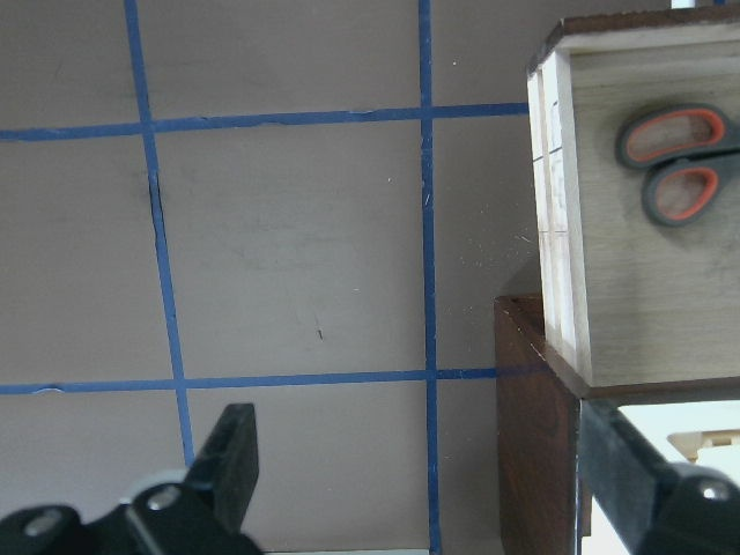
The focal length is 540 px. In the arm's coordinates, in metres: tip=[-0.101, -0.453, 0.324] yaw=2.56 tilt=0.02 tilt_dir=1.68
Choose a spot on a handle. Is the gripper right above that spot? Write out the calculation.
Handle: at (685, 130)
Spot straight below the gripper: (396, 240)
Offset right in the image ≈ 0.189 m
Offset up in the image ≈ 0.086 m
Image right, in the arm's axes = (cos(yaw), sin(yaw)) = (cos(2.56), sin(2.56)) = (-0.836, 0.549)
Image up, in the arm's axes = (-sin(yaw), cos(yaw)) = (-0.549, -0.836)
Move = offset right * image right + offset up * image up = 0.189 * (-0.836, 0.549) + 0.086 * (-0.549, -0.836) = (-0.205, 0.032) m
New position = tip + move = (-0.101, -0.453) + (-0.205, 0.032) = (-0.306, -0.421) m
Length of the move = sqrt((-0.205)^2 + 0.032^2) = 0.207 m
Lined up (within 0.02 m)? 0.207 >= 0.02, so no
